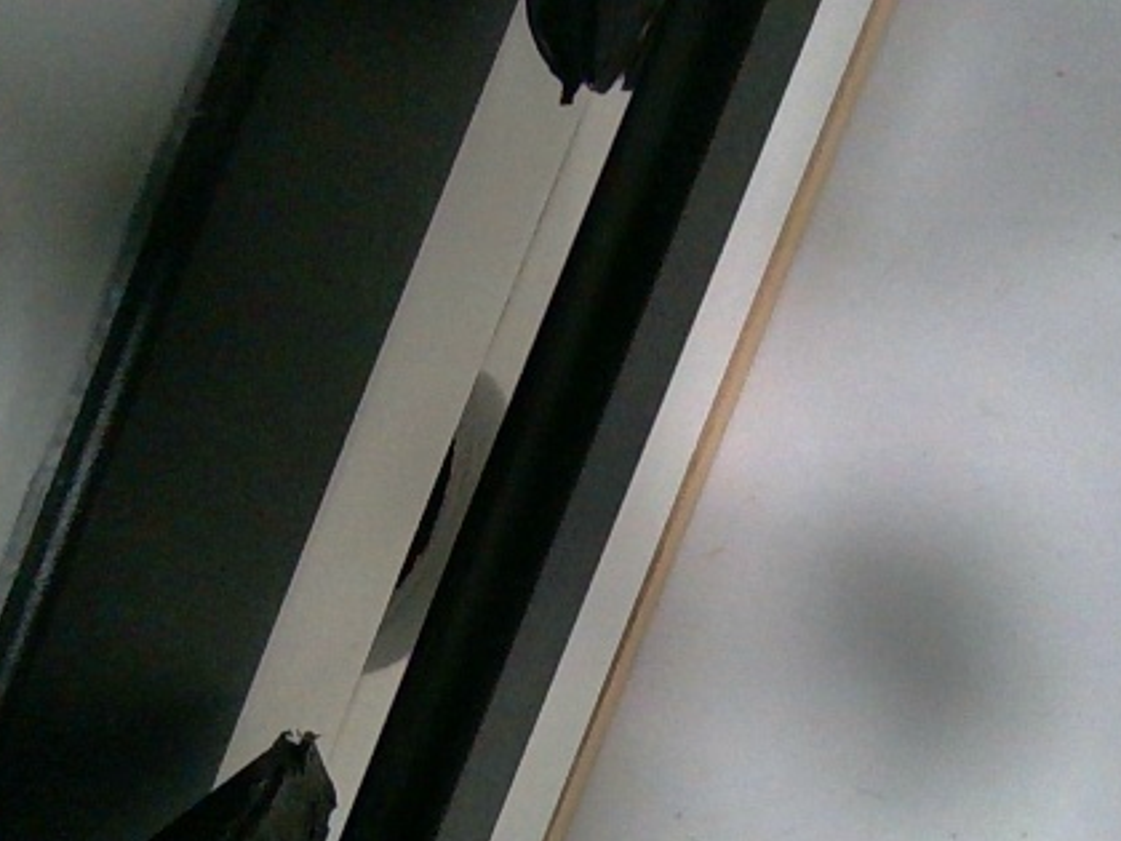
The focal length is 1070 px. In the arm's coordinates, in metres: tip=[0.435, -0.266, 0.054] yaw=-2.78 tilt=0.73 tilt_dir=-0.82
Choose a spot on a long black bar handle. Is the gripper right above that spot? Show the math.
Long black bar handle: pixel (564, 537)
Where the gripper would land: (874, 710)
Gap right in the image ≈ -0.009 m
Gap up in the image ≈ 0.018 m
Image right, in the arm's axes = (cos(yaw), sin(yaw)) = (cos(-2.78), sin(-2.78)) = (-0.935, -0.354)
Image up, in the arm's axes = (-sin(yaw), cos(yaw)) = (0.354, -0.935)
Move = gap right * image right + gap up * image up = -0.009 * (-0.935, -0.354) + 0.018 * (0.354, -0.935) = (0.015, -0.014) m
New position = tip + move = (0.435, -0.266) + (0.015, -0.014) = (0.450, -0.280) m
Distance to move = sqrt(0.015^2 + (-0.014)^2) = 0.021 m
Lined up (within 0.02 m)? 0.021 >= 0.02, so no
